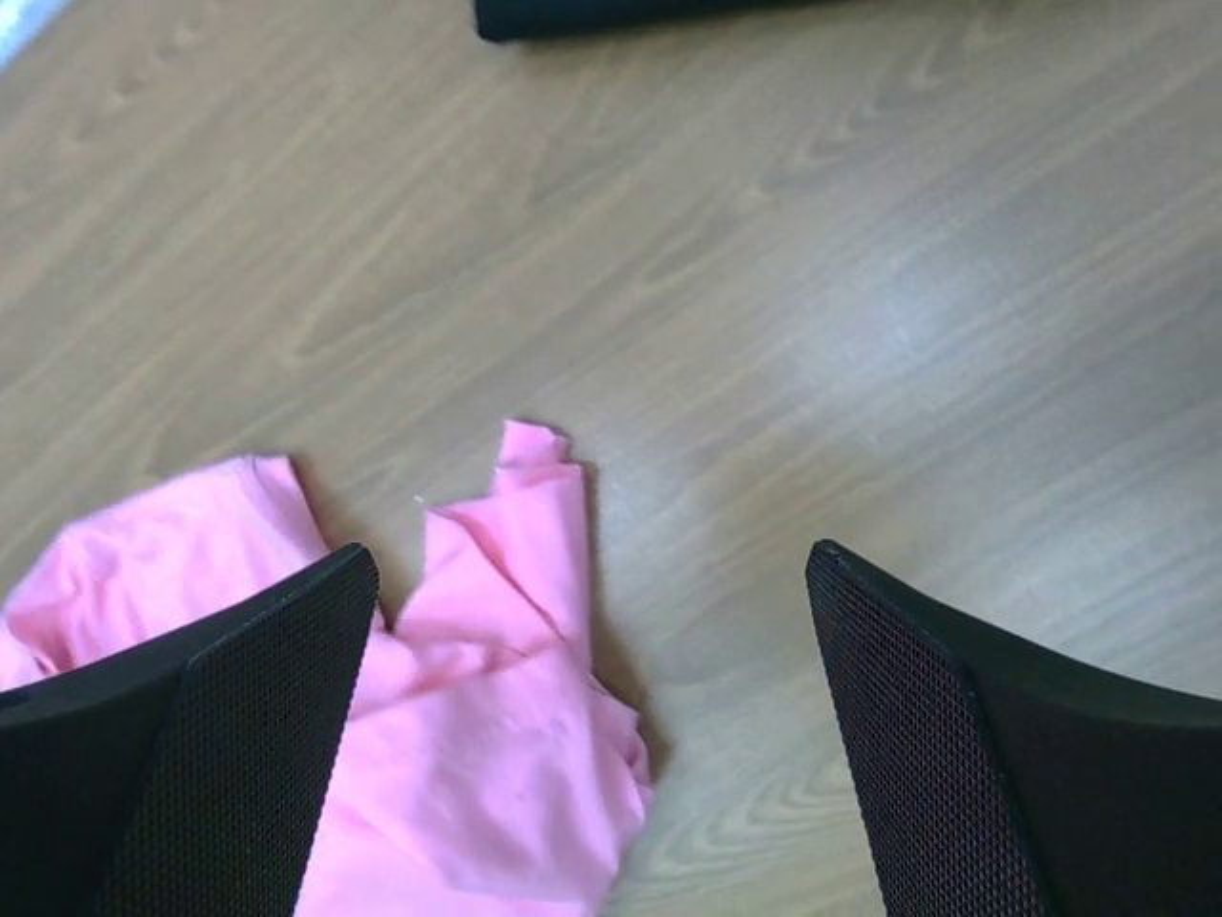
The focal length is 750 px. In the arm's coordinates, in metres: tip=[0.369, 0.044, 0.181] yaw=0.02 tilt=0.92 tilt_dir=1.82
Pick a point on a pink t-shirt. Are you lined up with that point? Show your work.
Pink t-shirt: pixel (489, 793)
Spot straight below the gripper: (716, 515)
Gap right in the picture ~ -0.084 m
Gap up in the picture ~ -0.107 m
Picture right, in the arm's axes = (cos(yaw), sin(yaw)) = (cos(0.02), sin(0.02)) = (1.000, 0.020)
Picture up, in the arm's axes = (-sin(yaw), cos(yaw)) = (-0.020, 1.000)
Move = gap right * picture right + gap up * picture up = -0.084 * (1.000, 0.020) + (-0.107) * (-0.020, 1.000) = (-0.082, -0.109) m
New position = tip + move = (0.369, 0.044) + (-0.082, -0.109) = (0.287, -0.065) m
Distance to move = sqrt((-0.082)**2 + (-0.109)**2) = 0.136 m
Lined up (within 0.02 m)? 0.136 >= 0.02, so no
